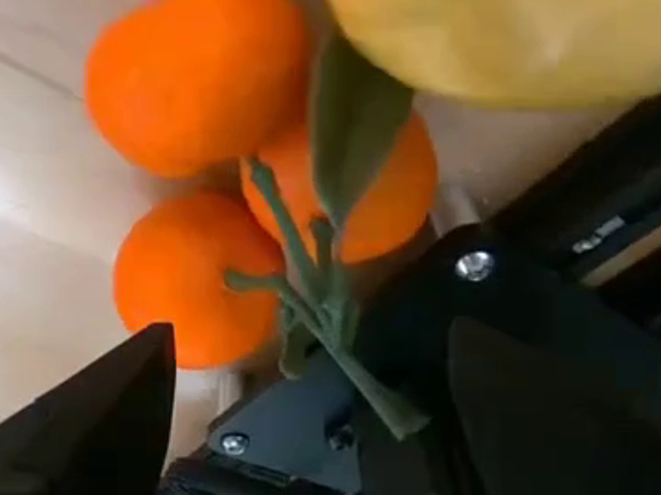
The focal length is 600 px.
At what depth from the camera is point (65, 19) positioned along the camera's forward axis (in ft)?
0.404

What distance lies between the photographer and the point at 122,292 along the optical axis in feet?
0.471

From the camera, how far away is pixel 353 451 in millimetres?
198

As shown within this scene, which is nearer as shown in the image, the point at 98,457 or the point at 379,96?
the point at 98,457

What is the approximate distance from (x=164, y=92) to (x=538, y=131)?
0.334 ft

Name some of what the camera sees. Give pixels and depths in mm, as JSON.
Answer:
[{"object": "oranges", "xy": [201, 138], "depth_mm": 104}]

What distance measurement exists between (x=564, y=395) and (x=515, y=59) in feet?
0.136

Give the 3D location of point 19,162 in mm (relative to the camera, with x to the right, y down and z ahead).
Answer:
(-81, -22, 146)

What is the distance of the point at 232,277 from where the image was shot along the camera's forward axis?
0.138 metres

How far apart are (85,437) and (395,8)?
2.46 inches

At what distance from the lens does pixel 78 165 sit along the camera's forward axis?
14.8 cm

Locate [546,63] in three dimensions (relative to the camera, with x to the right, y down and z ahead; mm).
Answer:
(24, -21, 70)

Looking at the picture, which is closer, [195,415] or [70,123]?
[70,123]

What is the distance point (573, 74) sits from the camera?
70 mm

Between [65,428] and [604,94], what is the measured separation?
7.3 cm

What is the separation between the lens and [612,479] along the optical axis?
0.224 ft

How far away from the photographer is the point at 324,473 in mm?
203

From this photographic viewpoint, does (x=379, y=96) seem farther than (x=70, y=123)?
No
